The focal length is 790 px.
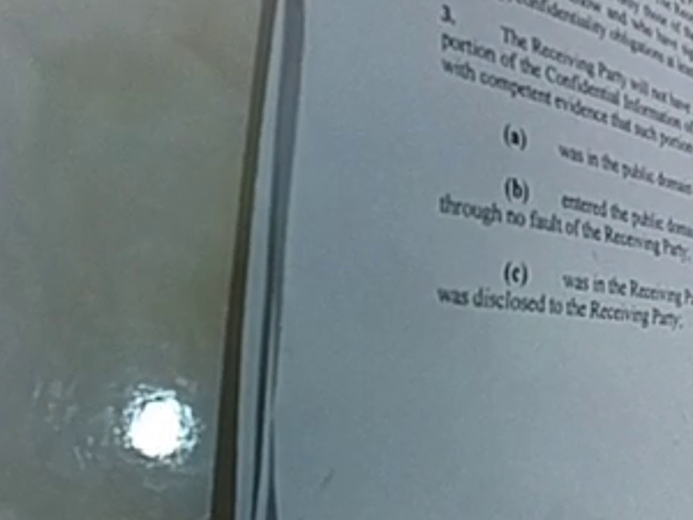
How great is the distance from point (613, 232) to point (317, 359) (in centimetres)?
6.1

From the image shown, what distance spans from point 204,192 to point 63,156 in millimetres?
19

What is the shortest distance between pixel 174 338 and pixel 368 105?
0.141 feet

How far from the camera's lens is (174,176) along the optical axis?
0.322 feet

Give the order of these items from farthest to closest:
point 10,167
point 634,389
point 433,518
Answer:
point 634,389 → point 433,518 → point 10,167

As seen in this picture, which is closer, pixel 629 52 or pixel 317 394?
pixel 317 394

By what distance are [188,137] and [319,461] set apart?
0.149 ft

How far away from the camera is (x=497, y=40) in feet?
0.410

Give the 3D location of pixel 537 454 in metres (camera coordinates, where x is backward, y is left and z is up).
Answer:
(-0.119, -0.030, -0.030)

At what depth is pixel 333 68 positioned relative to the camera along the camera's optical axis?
10.9 centimetres

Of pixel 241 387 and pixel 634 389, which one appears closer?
pixel 241 387

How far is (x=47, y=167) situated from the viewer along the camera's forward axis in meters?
0.090

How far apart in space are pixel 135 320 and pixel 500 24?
0.250ft

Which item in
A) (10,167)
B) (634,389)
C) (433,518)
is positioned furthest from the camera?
(634,389)

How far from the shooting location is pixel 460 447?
11.2cm

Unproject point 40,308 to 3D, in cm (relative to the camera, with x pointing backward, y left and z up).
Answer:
(-8.8, 3.6, -0.5)

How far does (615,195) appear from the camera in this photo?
134mm

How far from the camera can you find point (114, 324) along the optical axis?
0.092 m

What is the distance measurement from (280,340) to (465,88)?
50 millimetres

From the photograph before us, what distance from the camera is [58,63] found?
0.092m

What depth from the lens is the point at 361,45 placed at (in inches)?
4.40

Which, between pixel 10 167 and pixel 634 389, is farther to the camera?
pixel 634 389

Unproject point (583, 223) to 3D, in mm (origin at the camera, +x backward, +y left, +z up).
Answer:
(-129, -40, 6)
